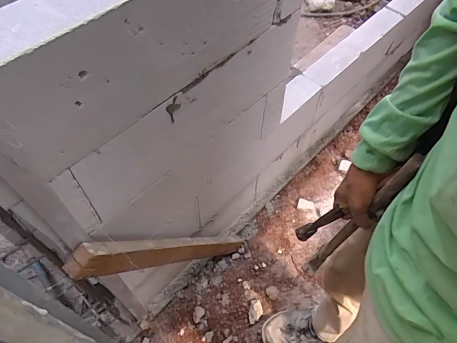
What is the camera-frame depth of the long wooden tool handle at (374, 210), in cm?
61.0
